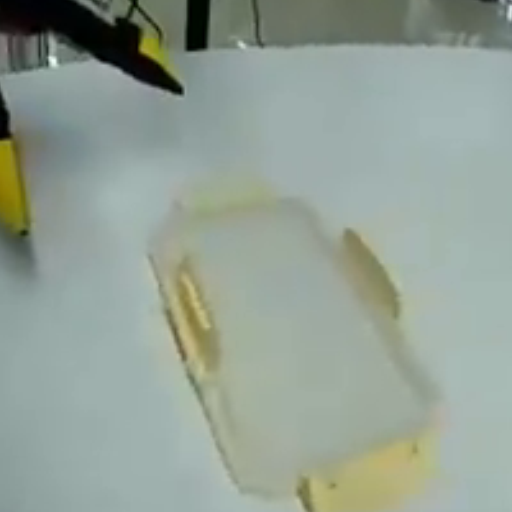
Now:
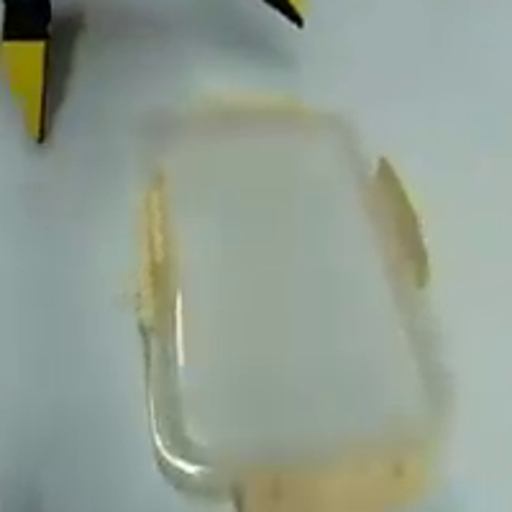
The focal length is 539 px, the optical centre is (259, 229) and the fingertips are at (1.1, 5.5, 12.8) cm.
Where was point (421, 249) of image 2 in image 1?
[393, 293]
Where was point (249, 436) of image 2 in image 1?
[298, 450]
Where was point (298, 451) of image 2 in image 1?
[335, 456]
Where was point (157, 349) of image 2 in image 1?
[216, 397]
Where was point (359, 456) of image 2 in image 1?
[382, 448]
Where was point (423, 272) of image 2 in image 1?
[397, 309]
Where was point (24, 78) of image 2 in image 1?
out of view
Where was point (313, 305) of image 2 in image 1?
[319, 348]
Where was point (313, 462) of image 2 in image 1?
[346, 459]
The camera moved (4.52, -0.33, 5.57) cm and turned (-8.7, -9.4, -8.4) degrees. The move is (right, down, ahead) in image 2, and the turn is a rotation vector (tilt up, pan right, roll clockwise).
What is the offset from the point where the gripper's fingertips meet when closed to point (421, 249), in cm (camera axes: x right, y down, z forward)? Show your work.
Same point in image 1: (393, 293)
Lens distortion: small
Corrected for the turn = (393, 293) rotated by (8.7, 9.4, 8.4) degrees = (484, 239)
Parallax in x = 484 - 421 = 63 px
Pixels from centre = 484 - 259 = 225 px
Depth = (focal length × move right - pixels from centre × move ahead) / parallax = (539 × 4.52 - 225 × 5.57) / 63 = (2436.28 - 1253.25) / 63 = 1183.03 / 63 = 18.8 cm
Right of the camera = (x - centre x) × depth / focal length = (421 - 259) × 18.8 / 539 = 5.7 cm
Down from the camera = (y - centre y) × depth / focal length = (249 - 229) × 18.8 / 539 = 0.7 cm
From the fingertips = (right, down, depth) - fingertips = (5.7, 0.7, 18.8) - (1.1, 5.5, 12.8) = (4.6, -4.8, 6.0) cm
Is that point where the fingertips would close? no
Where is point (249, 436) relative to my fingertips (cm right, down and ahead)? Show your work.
Same point in image 1: (298, 450)
Lens distortion: large, but it has little effect on this depth
Corrected for the turn = (298, 450) rotated by (8.7, 9.4, 8.4) degrees = (358, 372)
Parallax in x = 358 - 249 = 109 px
Pixels from centre = 358 - 259 = 99 px
Depth = (focal length × move right - pixels from centre × move ahead) / parallax = (539 × 4.52 - 99 × 5.57) / 109 = (2436.28 - 551.43) / 109 = 1884.85 / 109 = 17.3 cm
Right of the camera ≈ -0.3 cm
Down from the camera ≈ 7.0 cm
From the fingertips = (right, down, depth) - fingertips = (-0.3, 7.0, 17.3) - (1.1, 5.5, 12.8) = (-1.4, 1.5, 4.5) cm
Is that point where the fingertips would close? no
